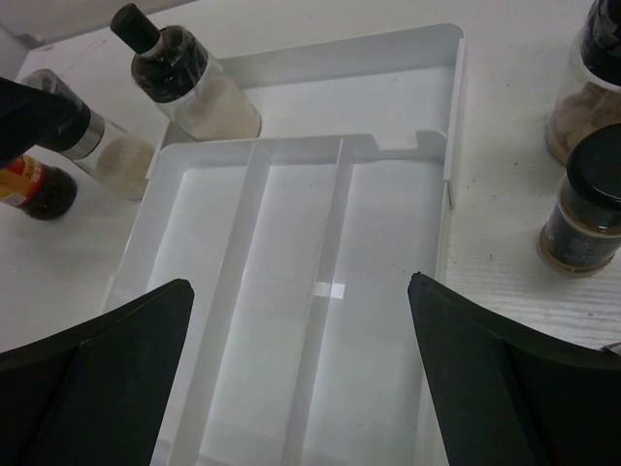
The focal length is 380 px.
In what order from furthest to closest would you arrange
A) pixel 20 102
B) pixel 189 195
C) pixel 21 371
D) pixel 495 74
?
pixel 189 195 > pixel 495 74 > pixel 20 102 > pixel 21 371

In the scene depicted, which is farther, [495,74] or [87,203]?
[87,203]

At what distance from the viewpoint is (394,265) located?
276 mm

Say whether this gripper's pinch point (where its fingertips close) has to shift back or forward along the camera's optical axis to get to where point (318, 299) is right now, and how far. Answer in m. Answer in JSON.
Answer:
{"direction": "forward", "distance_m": 0.126}

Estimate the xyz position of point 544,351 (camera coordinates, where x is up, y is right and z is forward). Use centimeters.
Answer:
(-2.2, 4.5, 7.3)

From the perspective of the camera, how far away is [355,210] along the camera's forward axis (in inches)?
11.92

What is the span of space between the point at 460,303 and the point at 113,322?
94 millimetres

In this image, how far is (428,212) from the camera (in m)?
0.28

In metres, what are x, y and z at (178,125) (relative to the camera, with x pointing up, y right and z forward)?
(0.105, -0.127, 0.361)

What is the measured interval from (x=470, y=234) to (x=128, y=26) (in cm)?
27.8

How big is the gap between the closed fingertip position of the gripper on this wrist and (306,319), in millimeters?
123

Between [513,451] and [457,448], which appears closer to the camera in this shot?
[513,451]

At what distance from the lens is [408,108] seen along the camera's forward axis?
0.32 m

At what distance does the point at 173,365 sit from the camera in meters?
0.13

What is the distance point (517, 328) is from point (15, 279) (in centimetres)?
53.4

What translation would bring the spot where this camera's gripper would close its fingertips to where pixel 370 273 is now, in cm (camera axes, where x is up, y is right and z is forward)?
(-0.8, 4.7, 13.1)

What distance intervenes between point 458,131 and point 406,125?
2.15 inches

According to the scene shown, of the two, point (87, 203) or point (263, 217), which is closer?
point (263, 217)

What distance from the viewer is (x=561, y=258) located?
22.3 cm

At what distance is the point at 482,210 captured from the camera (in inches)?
10.63

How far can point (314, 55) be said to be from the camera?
13.47 inches

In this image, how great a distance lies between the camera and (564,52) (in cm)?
28.8

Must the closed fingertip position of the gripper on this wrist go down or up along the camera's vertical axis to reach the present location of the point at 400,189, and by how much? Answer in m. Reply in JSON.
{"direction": "up", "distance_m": 0.055}

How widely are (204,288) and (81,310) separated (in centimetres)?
15.2

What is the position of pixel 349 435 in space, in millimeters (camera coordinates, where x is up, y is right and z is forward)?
(-130, 25, 248)

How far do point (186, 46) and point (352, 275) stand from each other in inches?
8.33

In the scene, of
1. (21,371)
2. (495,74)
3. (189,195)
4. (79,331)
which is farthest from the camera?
(189,195)
